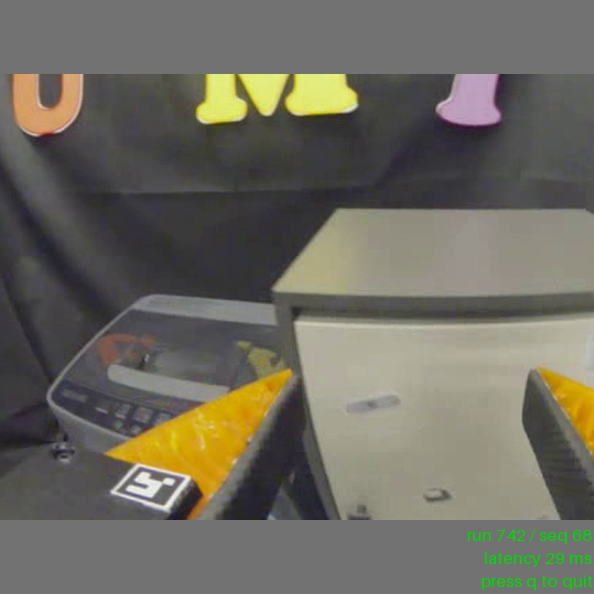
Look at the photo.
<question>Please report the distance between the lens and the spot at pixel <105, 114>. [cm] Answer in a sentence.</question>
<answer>Judging by eye, the spot at pixel <105, 114> is 53.7 centimetres from the camera.</answer>
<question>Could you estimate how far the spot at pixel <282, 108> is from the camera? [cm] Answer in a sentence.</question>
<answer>The distance between the lens and the spot at pixel <282, 108> is 48.6 centimetres.</answer>
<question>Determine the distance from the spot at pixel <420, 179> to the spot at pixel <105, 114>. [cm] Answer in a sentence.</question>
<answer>The spot at pixel <105, 114> lies at a distance from the spot at pixel <420, 179> of about 46.0 centimetres.</answer>
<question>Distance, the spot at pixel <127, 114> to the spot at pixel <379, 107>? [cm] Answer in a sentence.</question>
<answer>From the spot at pixel <127, 114> to the spot at pixel <379, 107> it is 35.3 centimetres.</answer>
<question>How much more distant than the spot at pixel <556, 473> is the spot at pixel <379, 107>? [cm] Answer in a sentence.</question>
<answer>From the viewpoint, the spot at pixel <379, 107> is farther than the spot at pixel <556, 473> by approximately 36.7 centimetres.</answer>
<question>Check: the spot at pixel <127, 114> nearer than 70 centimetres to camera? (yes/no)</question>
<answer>yes</answer>
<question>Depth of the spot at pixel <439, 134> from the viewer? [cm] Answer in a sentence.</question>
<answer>In this image, the depth of the spot at pixel <439, 134> is roughly 47.2 centimetres.</answer>
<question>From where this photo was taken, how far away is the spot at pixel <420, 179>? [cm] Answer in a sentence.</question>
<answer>The spot at pixel <420, 179> lies at roughly 50.6 centimetres from the camera.</answer>
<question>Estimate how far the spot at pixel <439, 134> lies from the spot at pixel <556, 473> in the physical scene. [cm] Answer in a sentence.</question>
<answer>The straight-line distance between the spot at pixel <556, 473> and the spot at pixel <439, 134> is 48.0 centimetres.</answer>
